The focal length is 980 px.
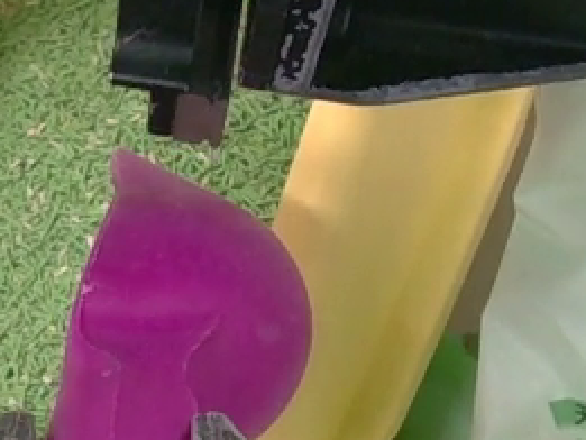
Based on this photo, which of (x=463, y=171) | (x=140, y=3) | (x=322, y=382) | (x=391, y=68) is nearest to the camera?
(x=140, y=3)

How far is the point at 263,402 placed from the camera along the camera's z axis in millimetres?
178

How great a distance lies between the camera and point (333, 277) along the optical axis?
239 millimetres

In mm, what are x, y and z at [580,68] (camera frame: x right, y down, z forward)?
(42, -22, 158)

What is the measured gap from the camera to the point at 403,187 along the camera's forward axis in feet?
0.843

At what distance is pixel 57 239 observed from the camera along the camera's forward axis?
381mm

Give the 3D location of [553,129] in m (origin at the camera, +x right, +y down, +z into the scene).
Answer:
(0.048, -0.016, 0.198)

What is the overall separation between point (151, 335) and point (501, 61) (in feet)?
0.230

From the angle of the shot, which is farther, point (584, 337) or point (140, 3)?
point (584, 337)

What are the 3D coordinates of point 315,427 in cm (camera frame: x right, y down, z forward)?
(0.5, 5.3, 25.1)

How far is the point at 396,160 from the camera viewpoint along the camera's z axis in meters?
0.251

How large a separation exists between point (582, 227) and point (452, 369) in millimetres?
105

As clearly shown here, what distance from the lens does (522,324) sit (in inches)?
7.96

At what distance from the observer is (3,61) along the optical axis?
0.426 meters

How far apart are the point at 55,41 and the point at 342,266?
0.232 m

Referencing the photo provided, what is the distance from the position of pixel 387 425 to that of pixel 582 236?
0.094 metres

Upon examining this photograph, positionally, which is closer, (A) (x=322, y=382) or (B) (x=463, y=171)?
(A) (x=322, y=382)

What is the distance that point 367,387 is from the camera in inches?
10.45

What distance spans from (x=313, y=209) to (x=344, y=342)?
0.122ft

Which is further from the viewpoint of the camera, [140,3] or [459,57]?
[459,57]

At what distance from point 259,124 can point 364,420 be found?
15.8 cm

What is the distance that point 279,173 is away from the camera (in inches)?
14.88

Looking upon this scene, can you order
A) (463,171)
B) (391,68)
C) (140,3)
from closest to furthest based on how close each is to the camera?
(140,3)
(391,68)
(463,171)
